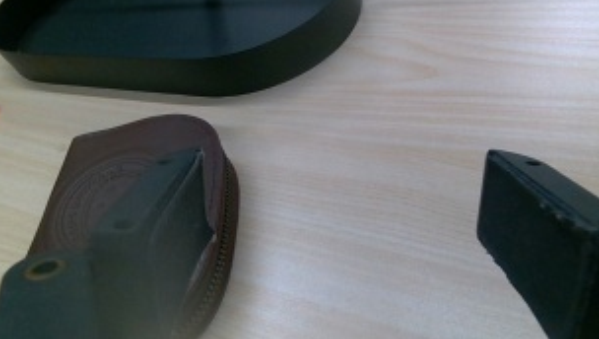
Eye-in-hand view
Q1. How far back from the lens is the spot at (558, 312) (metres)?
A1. It's roughly 0.073 m from the lens.

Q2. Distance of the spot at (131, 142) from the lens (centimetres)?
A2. The camera is 20.4 cm from the spot at (131, 142).

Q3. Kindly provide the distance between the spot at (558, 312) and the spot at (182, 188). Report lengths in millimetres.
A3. I'd say 73 mm.

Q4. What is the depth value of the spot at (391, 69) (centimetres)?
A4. It's 23.0 cm away.

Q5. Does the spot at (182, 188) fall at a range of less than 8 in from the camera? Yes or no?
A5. yes

